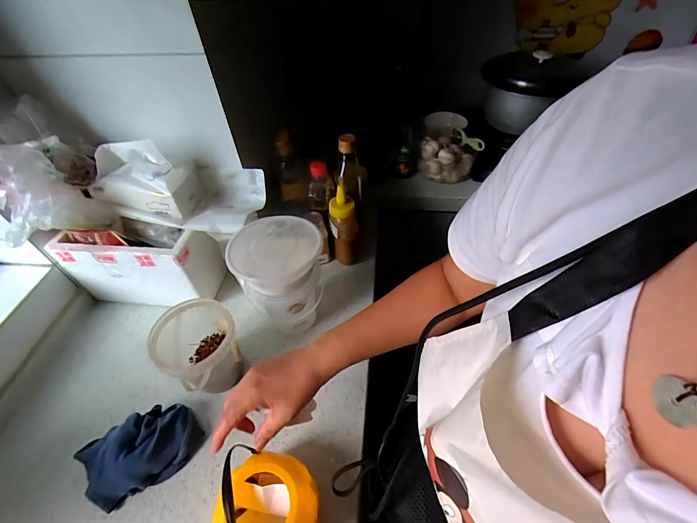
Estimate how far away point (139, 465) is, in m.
0.470
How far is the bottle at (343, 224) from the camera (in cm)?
69.6
